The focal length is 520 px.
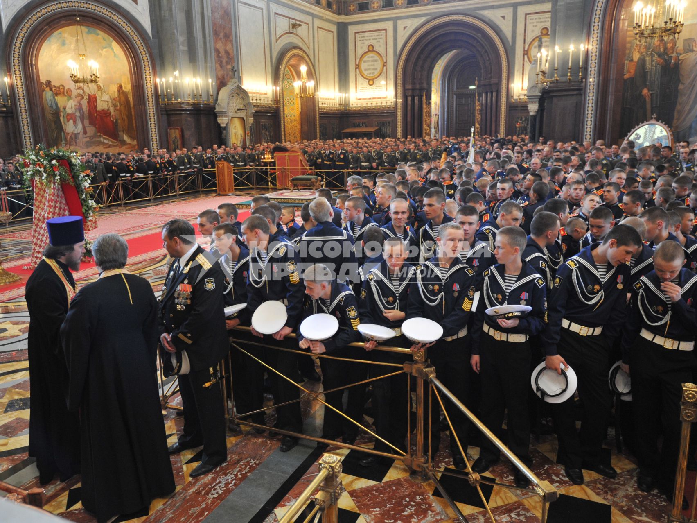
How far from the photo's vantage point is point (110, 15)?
1992cm

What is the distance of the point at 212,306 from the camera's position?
375 cm

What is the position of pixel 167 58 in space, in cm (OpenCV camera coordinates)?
(-749, -838, 2144)

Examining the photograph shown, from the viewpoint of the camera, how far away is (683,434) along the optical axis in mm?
2928

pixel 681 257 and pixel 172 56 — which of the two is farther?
pixel 172 56

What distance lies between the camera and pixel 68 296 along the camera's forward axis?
373 cm

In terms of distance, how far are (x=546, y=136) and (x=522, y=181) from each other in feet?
41.6

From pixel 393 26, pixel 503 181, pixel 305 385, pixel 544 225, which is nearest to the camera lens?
pixel 544 225

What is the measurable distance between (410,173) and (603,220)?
569 cm

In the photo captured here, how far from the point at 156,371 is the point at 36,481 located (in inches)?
55.2

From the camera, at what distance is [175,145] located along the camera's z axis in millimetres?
22129

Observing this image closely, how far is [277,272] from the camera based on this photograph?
4.35 metres

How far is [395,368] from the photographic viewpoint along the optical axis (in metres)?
4.05

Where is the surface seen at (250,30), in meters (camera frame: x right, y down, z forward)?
(-4.76, -11.17, 25.20)

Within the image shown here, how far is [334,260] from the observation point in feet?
18.2

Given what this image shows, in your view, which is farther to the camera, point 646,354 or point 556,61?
point 556,61

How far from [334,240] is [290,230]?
3.35ft

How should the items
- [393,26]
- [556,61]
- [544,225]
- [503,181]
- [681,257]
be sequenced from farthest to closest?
[393,26] → [556,61] → [503,181] → [544,225] → [681,257]

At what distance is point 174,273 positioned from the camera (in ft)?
12.6

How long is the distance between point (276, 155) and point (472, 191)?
1480 centimetres

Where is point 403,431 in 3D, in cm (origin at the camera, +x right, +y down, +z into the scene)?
(43, 133, 410)

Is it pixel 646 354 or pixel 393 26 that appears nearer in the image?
pixel 646 354

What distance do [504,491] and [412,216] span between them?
408 centimetres
